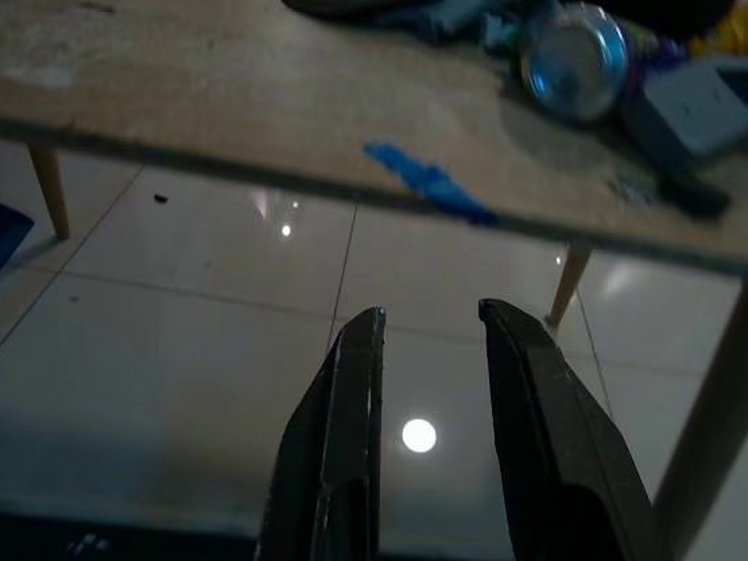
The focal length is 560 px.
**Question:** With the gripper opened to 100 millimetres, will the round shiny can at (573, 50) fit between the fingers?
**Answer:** yes

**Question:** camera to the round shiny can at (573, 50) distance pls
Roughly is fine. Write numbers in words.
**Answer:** three hundred twenty-three millimetres

